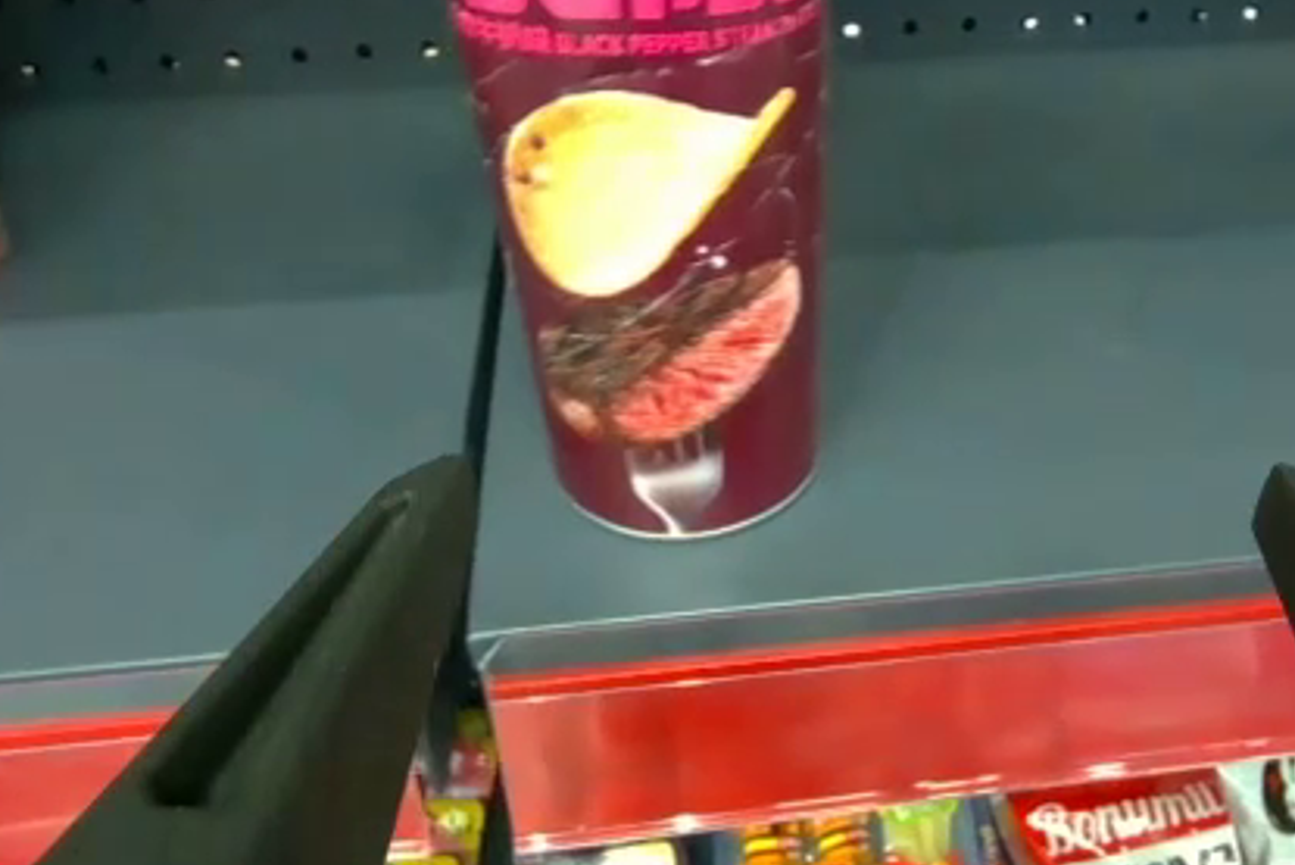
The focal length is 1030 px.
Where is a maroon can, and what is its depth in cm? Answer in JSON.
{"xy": [647, 60], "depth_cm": 16.1}
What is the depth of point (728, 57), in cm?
16.3
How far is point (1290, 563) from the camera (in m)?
0.116
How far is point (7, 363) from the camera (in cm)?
28.2
